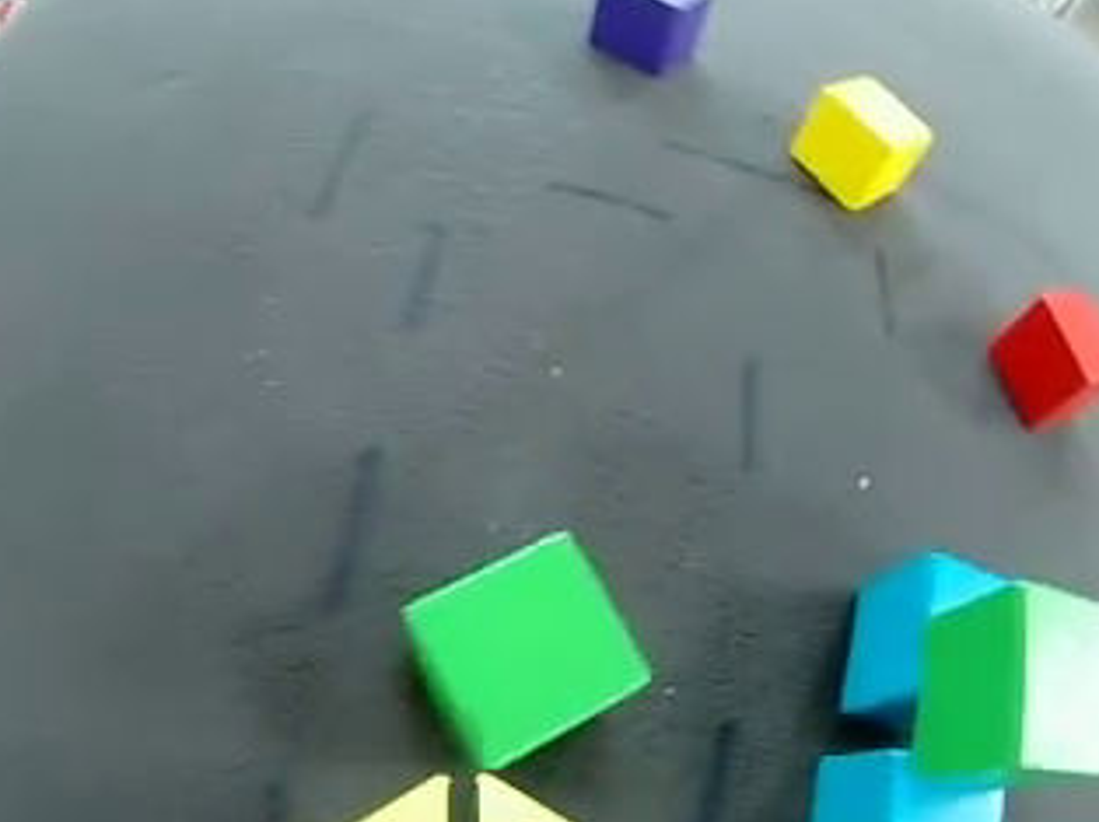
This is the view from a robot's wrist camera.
Q1. For a two-finger grasp, how wide is the green cube at column 523, row 645, in cm?
A1. 3.2

Q2. Distance of the yellow cube at column 859, row 138 from the lens, in cm?
A2. 17.9

Q3. Which would the camera see as farther away: the purple cube at column 649, row 19 or the green cube at column 523, row 645?
A3. purple cube

Q4. Please determine how far apart the purple cube at column 649, row 19 and the yellow cube at column 859, row 138 are. (in cm)
A4. 7.8

